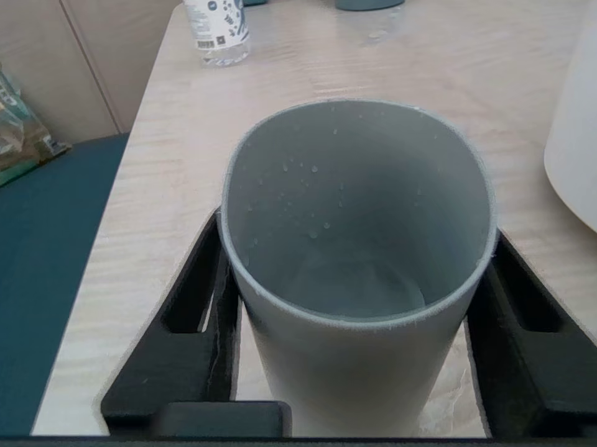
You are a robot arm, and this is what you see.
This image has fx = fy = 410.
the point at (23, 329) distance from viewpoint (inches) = 22.7
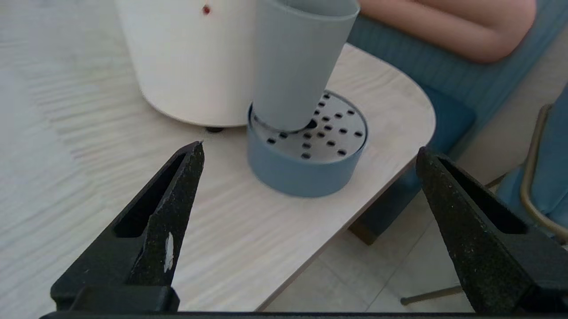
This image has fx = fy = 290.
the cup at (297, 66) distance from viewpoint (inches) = 8.4
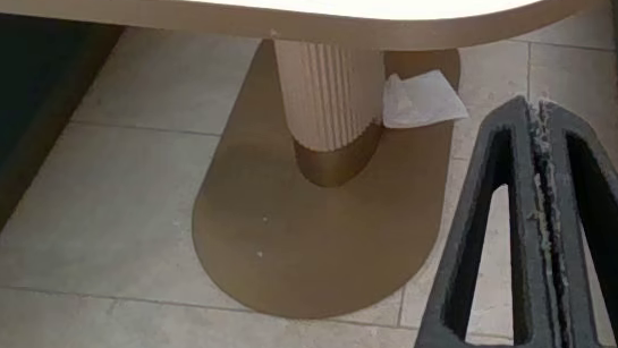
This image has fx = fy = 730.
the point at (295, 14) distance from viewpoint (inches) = 14.4
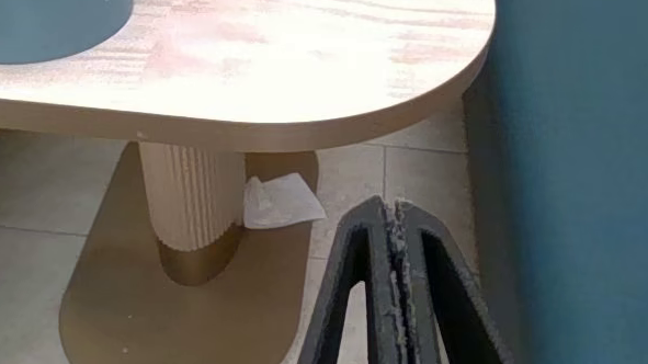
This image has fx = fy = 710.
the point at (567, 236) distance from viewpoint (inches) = 28.6
